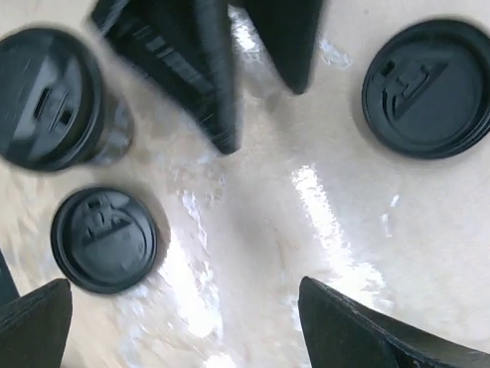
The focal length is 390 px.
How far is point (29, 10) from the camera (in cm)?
34.3
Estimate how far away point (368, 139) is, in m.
0.289
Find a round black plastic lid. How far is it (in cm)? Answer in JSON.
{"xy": [430, 85], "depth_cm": 27.1}
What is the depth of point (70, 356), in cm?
35.5
